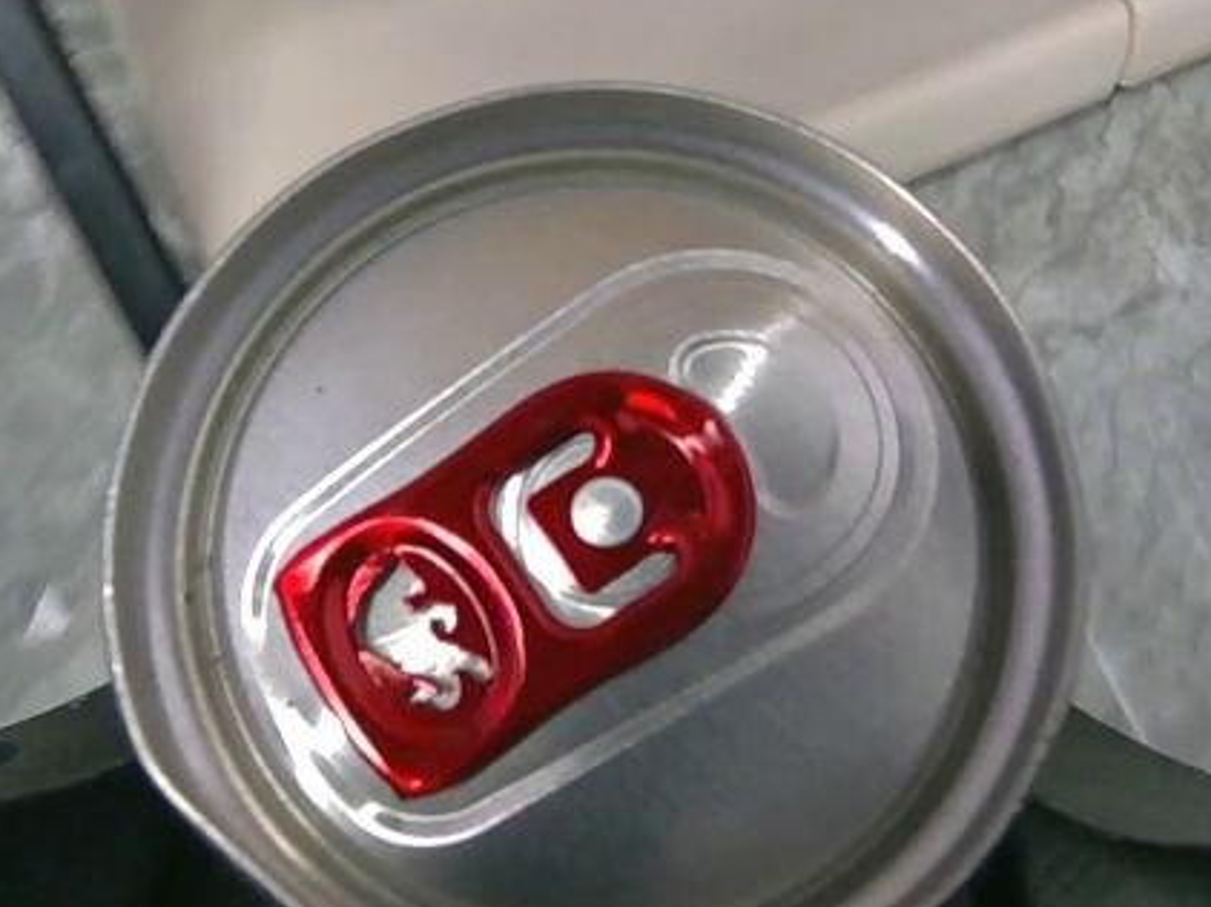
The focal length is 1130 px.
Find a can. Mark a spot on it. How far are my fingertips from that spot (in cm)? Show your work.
Where the fingertips would meet: pixel (617, 563), depth ≈ 14.9 cm
Can: pixel (592, 543), depth ≈ 6.5 cm
Forward = object depth - fingertip depth = 6.5 - 14.9 = -8.4 cm
Right of the fingertips ≈ 0.2 cm
Down from the fingertips ≈ -1.1 cm
Straight-line distance = sqrt(forward^2 + right^2 + down^2) = sqrt((-8.4)^2 + 0.2^2 + (-1.1)^2) = 8.5 cm
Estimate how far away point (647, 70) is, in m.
0.269
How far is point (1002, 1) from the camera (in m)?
0.281
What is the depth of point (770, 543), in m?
0.068
